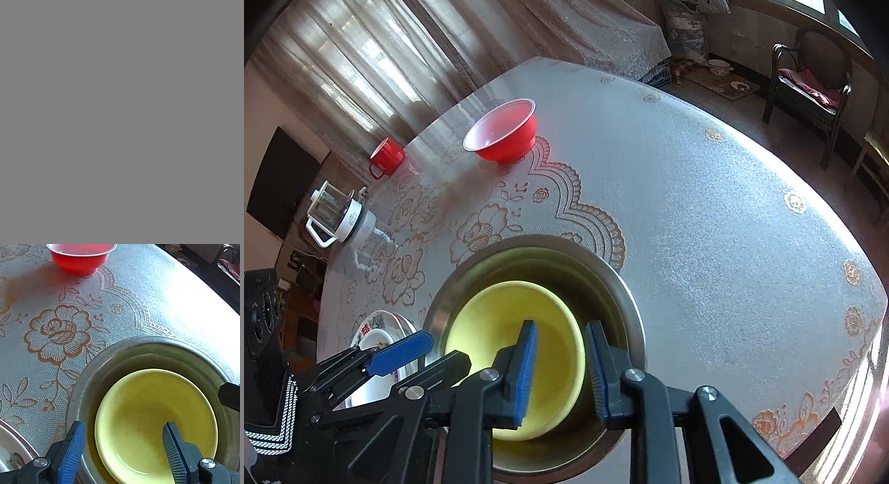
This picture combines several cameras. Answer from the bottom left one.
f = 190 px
What is the distance between point (136, 468) and point (12, 267), measured point to point?
[1] 6.7 centimeters
[2] 11.9 centimeters
[3] 21.0 centimeters
[4] 37.1 centimeters
Answer: 4
camera to the counter at pixel (156, 288) distance pls
[1] 123.7 centimeters
[2] 244.7 centimeters
[3] 31.6 centimeters
[4] 62.5 centimeters
Answer: 3
Estimate depth: the steel basin at pixel (231, 432).
[1] 8.7 centimeters
[2] 2.5 centimeters
[3] 16.1 centimeters
[4] 4.7 centimeters
Answer: 3
Let me know the depth of point (12, 267).
[1] 13.4 centimeters
[2] 28.0 centimeters
[3] 6.4 centimeters
[4] 58.4 centimeters
Answer: 2
is point (6, 308) behind point (136, 468) depth-wise
[1] Yes
[2] No
Answer: 1
how far apart the counter at pixel (156, 288) and the steel basin at pixel (231, 432)
[1] 25.9 centimeters
[2] 10.8 centimeters
[3] 7.0 centimeters
[4] 16.7 centimeters
Answer: 1
what is the distance from camera to point (225, 317) minus the distance to point (169, 329)
[1] 3.6 centimeters
[2] 5.6 centimeters
Answer: 2
Distance, point (21, 374) to point (169, 329)?
[1] 32.2 centimeters
[2] 20.8 centimeters
[3] 49.9 centimeters
Answer: 2
